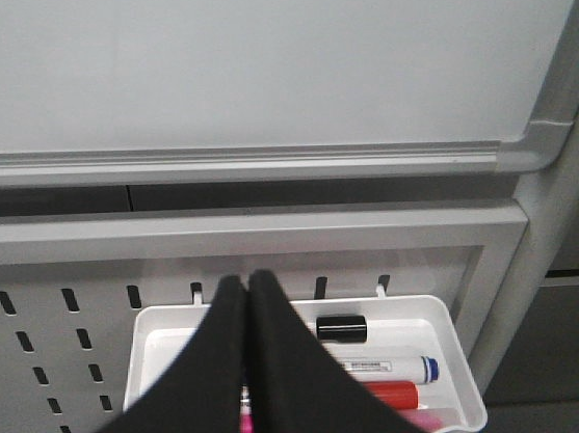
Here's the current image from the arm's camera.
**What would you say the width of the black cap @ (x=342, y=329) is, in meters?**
0.016 m

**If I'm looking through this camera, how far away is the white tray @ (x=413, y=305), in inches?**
13.3 in

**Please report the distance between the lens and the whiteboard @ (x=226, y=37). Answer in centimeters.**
21.4 cm

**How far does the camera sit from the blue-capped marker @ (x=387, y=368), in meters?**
0.313 m

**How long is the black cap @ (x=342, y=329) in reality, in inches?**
1.3 in

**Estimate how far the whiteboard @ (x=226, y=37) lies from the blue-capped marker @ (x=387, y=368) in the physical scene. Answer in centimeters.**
22.3 cm

